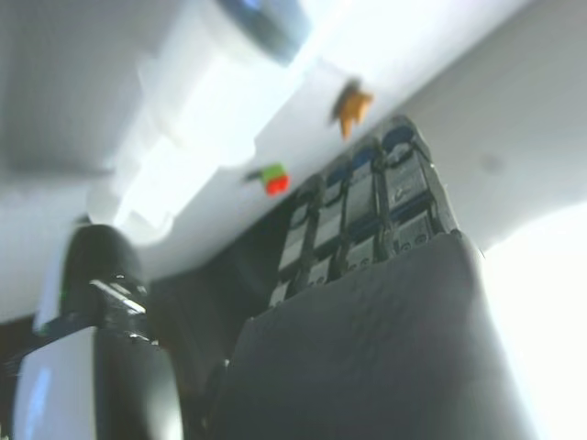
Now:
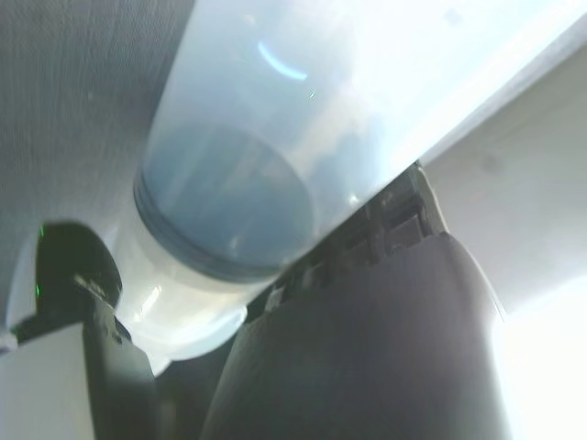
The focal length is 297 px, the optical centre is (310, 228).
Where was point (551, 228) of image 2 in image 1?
[499, 182]
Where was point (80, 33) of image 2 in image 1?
out of view
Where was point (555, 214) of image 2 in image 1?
[503, 169]
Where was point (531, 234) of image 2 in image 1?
[483, 187]
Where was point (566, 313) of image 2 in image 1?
[508, 260]
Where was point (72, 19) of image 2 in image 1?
out of view
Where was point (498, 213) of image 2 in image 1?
[456, 167]
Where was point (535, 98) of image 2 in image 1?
[492, 62]
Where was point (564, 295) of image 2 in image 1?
[507, 243]
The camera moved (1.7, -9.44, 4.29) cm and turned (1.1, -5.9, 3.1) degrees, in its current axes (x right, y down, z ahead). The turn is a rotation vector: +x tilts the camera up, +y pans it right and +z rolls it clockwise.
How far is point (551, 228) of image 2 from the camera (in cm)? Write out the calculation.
Match in image 1: (499, 182)
Lens distortion: small
Corrected for the turn = (499, 182) rotated by (-1.1, 5.9, -3.1) degrees = (541, 173)
Parallax in y = 173 − 228 = -55 px
Pixels from centre = 173 − 228 = -55 px
Depth = (focal length × move down − pixels from centre × move ahead) ÷ parallax = (297 × (-9.44) − (-55) × 4.29) ÷ (-55) = (-2803.68 − (-235.95)) ÷ (-55) = -2567.73 ÷ (-55) = 46.7 cm
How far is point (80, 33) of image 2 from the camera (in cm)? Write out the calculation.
Match in image 1: out of view, so can't triangulate
Estimated depth ≈ 8.5 cm
